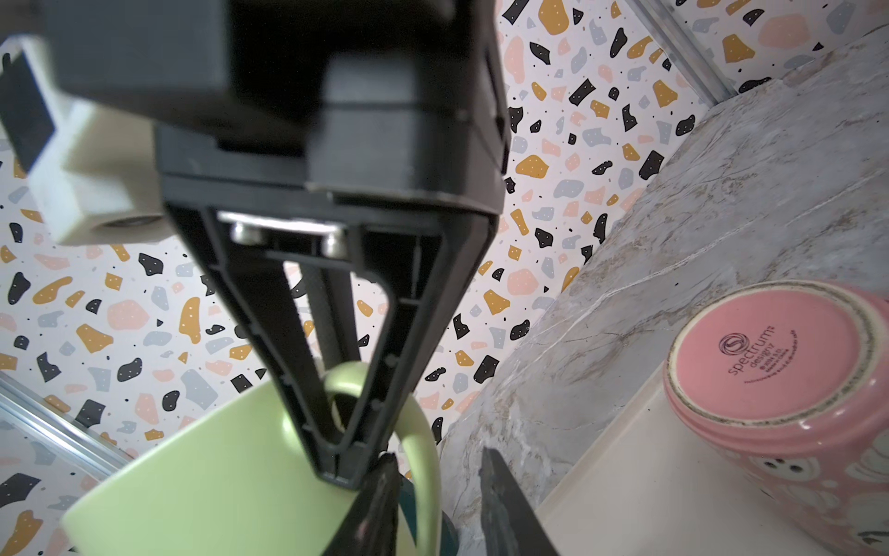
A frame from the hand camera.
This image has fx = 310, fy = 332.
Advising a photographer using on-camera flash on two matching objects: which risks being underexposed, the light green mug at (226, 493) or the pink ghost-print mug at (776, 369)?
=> the pink ghost-print mug
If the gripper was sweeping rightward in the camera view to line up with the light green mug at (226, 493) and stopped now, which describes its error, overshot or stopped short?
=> overshot
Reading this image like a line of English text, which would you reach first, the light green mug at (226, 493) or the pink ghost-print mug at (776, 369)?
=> the light green mug
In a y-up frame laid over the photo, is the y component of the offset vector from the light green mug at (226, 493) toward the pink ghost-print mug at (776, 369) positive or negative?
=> positive
